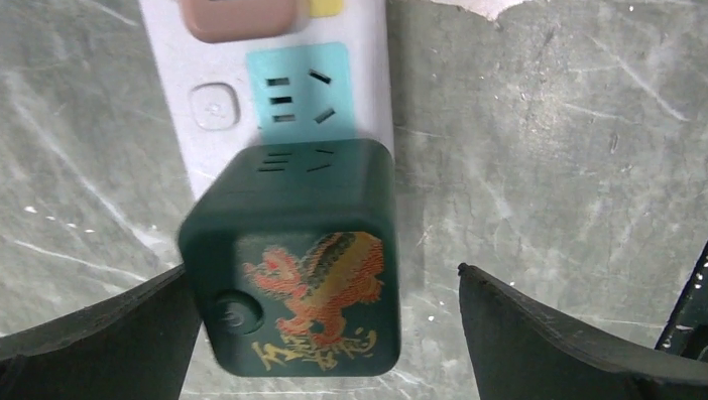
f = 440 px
sensor-to-surface at 29,97 distance (centimeters):
18.9
the surface at 568,232 range from camera (centimeters):
19.9
the surface at 20,265 vs the surface at 520,128 farther:
surface at 20,265
deeper object, the surface at 107,153 vs the surface at 686,92:
surface at 107,153
the surface at 520,128 ↔ the surface at 20,265 distance (centimeters):
26.2
sensor-to-surface at 316,285 distance (centimeters):
11.1
distance the surface at 686,92 to the surface at 316,285 (centimeters):
16.2
